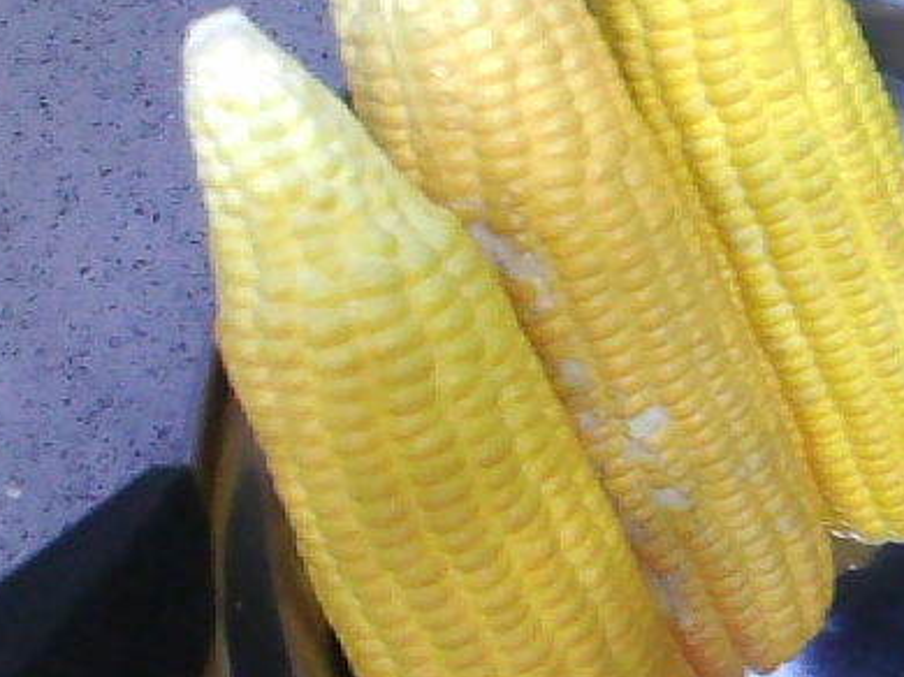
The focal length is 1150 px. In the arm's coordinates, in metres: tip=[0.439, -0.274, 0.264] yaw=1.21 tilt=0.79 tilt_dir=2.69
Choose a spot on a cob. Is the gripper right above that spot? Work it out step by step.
Cob: pixel (504, 631)
Going straight down, the gripper lands at: (524, 585)
Error right in the image ≈ -0.002 m
Error up in the image ≈ -0.006 m
Image right, in the arm's axes = (cos(yaw), sin(yaw)) = (cos(1.21), sin(1.21)) = (0.353, 0.936)
Image up, in the arm's axes = (-sin(yaw), cos(yaw)) = (-0.936, 0.353)
Move = error right × image right + error up × image up = -0.002 × (0.353, 0.936) + (-0.006) × (-0.936, 0.353) = (0.005, -0.004) m
Target = tip + move = (0.439, -0.274) + (0.005, -0.004) = (0.444, -0.278) m
Length of the move = √(0.005² + (-0.004)²) = 0.006 m
Lined up (within 0.02 m)? 0.006 < 0.02, so yes
